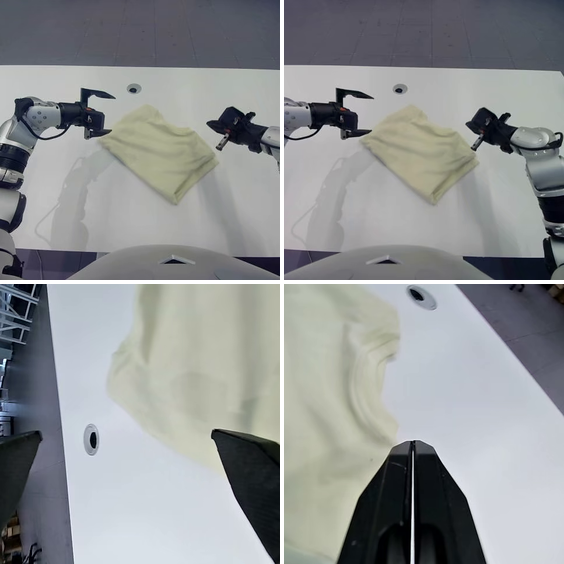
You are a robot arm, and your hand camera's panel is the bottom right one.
(1) Say how far the spot at (337, 460) is from the spot at (533, 521). I need it in mm.
Solution: Close to 234 mm.
(2) Which would the camera see as farther away: the spot at (348, 399) or the spot at (533, 521)?
Solution: That's the spot at (533, 521).
(3) What's the distance from my viewpoint to the spot at (397, 462)? I need it in mm.
Solution: Somewhere near 73 mm.
(4) how far away is the spot at (383, 350) from the camera in this shot
I need it in mm.
Solution: Close to 233 mm.
(5) Say which is nearer to the lens: the spot at (302, 411) or the spot at (562, 425).
Solution: The nearer one is the spot at (302, 411).
(6) So how far is the spot at (562, 425) from the spot at (397, 462)? I need it in mm.
Solution: They're about 371 mm apart.
